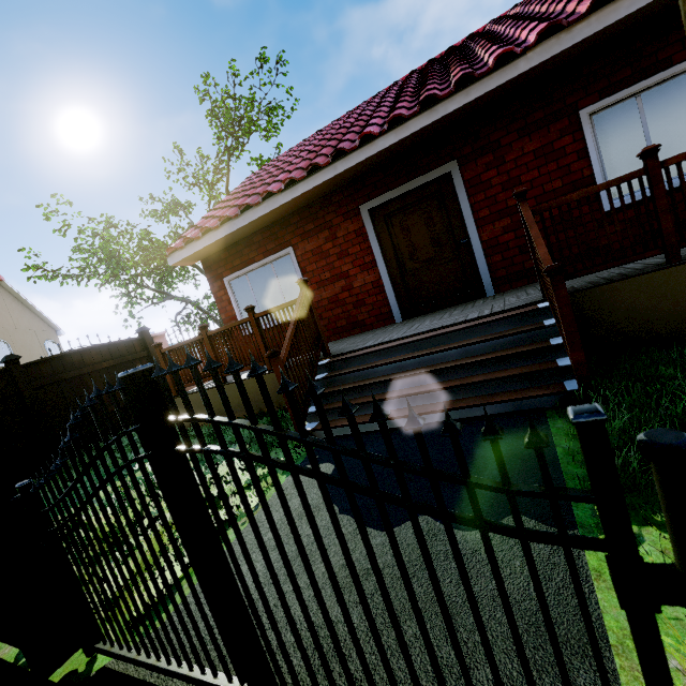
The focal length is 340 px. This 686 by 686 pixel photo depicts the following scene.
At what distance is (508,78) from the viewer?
14.6ft

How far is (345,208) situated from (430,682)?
633cm

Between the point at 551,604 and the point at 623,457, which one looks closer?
the point at 551,604

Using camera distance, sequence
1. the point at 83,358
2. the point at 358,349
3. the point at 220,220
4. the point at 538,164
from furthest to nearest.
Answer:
the point at 83,358 → the point at 220,220 → the point at 538,164 → the point at 358,349

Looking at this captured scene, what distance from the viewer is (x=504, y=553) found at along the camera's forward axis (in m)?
1.73

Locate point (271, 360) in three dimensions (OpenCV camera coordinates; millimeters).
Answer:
(-820, 204, 3947)

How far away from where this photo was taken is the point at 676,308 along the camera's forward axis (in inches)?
128

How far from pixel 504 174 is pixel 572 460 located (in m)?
4.62

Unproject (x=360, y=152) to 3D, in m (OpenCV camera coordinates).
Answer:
(0.28, -3.01, 5.43)

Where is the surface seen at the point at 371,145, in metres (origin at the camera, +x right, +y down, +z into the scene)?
(0.44, -3.08, 5.34)

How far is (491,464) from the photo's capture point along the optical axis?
96.2 inches

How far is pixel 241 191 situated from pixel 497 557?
881 cm

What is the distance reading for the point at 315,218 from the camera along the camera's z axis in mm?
6660

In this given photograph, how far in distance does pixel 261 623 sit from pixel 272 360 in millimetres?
2827

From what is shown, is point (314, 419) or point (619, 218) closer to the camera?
point (314, 419)

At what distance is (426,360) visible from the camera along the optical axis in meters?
3.94

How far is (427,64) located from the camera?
802cm

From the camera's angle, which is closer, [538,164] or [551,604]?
[551,604]

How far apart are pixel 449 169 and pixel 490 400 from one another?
4.05 m

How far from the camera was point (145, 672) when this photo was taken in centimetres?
180

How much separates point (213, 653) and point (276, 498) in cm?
128

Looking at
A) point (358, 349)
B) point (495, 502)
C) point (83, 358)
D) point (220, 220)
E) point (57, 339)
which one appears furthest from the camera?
point (57, 339)

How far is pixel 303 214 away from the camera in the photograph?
6.75m
